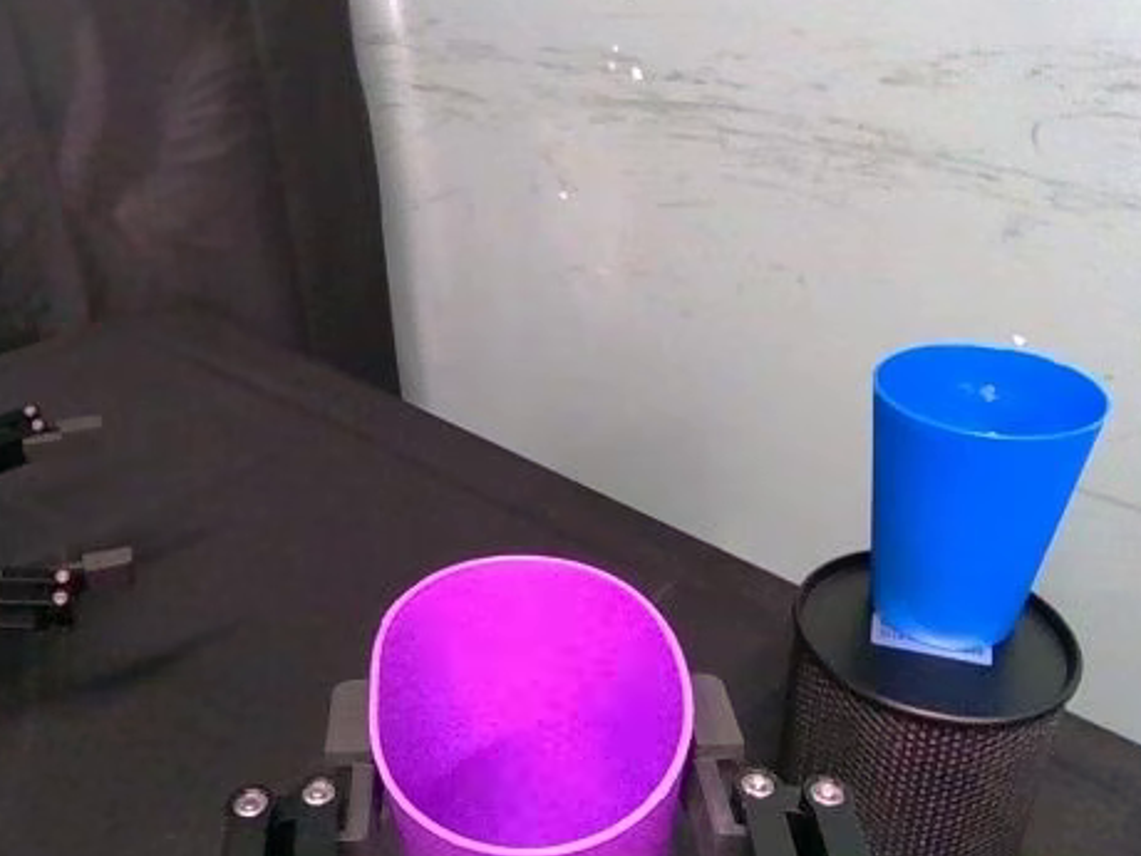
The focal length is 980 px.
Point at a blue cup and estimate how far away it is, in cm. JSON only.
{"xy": [941, 537], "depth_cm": 28.4}
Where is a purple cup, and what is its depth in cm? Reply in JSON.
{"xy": [534, 710], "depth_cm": 17.2}
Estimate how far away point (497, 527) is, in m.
0.550
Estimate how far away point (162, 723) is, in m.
0.430
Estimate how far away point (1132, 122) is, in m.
0.532
